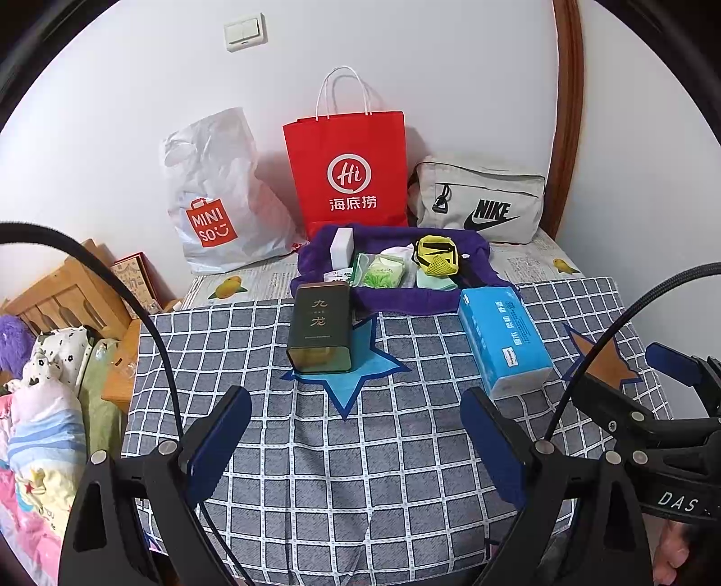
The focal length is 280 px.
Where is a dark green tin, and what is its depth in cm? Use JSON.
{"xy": [321, 328], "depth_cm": 34.7}
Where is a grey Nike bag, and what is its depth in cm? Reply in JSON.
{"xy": [479, 203], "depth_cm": 51.4}
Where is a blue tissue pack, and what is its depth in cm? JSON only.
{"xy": [504, 341], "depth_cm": 31.1}
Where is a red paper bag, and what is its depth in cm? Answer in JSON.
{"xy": [349, 171], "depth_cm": 48.6}
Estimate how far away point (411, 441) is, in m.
0.290
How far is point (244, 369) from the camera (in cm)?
38.0
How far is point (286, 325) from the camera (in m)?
0.425
